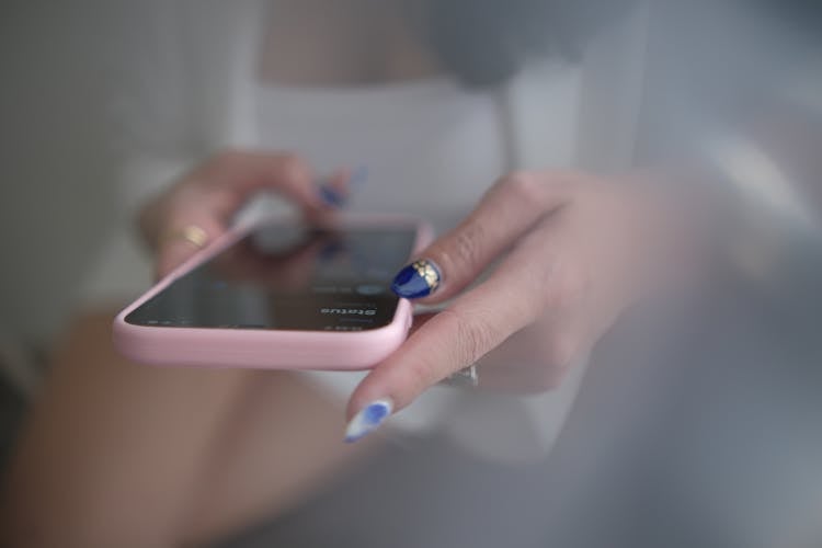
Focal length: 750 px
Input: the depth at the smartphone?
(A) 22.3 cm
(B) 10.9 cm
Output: (A)
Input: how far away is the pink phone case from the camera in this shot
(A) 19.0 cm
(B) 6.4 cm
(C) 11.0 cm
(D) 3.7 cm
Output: (A)
